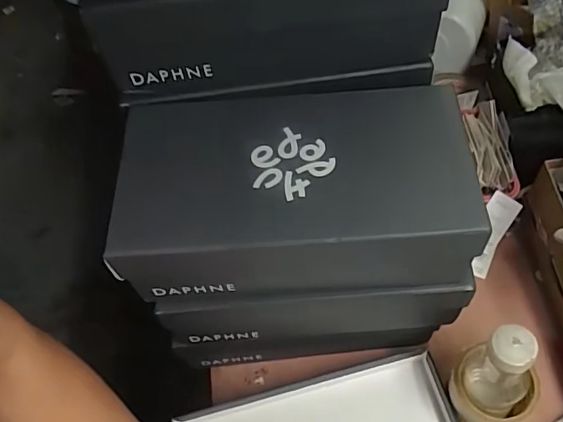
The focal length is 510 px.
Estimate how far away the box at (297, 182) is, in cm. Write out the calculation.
Edges: (110, 216), (482, 197)
Real size: about 33.9 cm
Size in pixels = sqrt((482 - 110)^2 + (216 - 197)^2) = 372 px
Depth = focal length * real size / size in pixels = 510 * 33.9 / 372 = 46.5 cm
